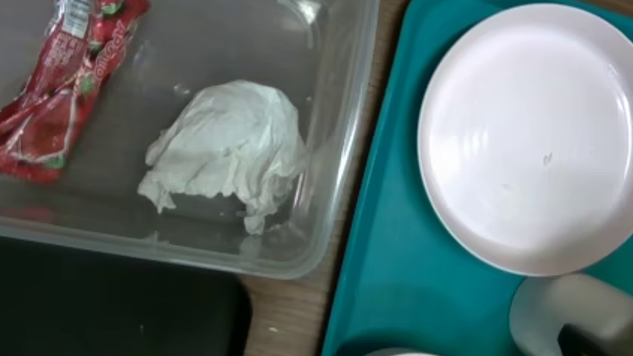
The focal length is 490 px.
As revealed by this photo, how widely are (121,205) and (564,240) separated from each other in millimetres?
311

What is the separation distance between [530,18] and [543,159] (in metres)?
0.099

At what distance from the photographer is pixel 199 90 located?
1.071ft

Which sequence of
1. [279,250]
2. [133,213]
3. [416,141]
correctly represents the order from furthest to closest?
1. [416,141]
2. [133,213]
3. [279,250]

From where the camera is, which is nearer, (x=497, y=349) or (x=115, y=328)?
(x=115, y=328)

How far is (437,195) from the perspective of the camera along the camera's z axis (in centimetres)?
33.1

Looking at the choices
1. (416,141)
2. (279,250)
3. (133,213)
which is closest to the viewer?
(279,250)

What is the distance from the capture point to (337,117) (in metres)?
0.257

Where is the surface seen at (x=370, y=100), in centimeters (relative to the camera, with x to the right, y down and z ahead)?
(3.8, -5.3, 34.4)

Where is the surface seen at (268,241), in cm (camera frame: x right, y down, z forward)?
(-2.9, 4.0, 30.3)

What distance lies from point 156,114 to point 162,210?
0.212 ft

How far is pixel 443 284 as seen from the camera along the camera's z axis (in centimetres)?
34.4

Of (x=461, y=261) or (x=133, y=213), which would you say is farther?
(x=461, y=261)

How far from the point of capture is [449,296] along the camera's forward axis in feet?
1.130

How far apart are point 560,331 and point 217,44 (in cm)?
28.5

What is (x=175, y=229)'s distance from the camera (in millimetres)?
299

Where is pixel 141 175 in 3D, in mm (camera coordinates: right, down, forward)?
(-113, -1, 321)

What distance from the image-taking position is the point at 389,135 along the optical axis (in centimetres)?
34.0

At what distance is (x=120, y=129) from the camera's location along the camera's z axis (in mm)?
321

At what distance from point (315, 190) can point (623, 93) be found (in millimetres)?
248

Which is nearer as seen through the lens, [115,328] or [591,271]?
[115,328]

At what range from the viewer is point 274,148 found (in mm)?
296
